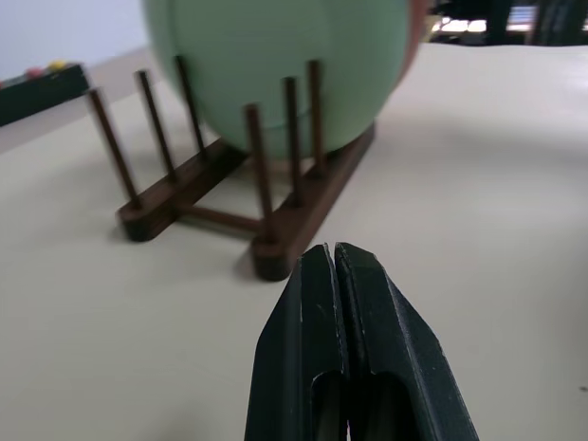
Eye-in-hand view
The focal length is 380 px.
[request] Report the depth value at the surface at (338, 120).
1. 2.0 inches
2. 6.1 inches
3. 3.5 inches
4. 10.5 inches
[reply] 4
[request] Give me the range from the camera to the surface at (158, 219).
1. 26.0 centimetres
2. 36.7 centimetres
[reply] 1
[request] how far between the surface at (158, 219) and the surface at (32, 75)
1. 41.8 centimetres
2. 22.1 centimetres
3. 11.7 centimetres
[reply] 1
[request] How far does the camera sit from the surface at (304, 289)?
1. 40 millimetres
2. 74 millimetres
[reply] 2
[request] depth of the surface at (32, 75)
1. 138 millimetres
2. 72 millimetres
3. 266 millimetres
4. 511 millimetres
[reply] 4
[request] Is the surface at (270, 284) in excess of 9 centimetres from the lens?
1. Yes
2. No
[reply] 1
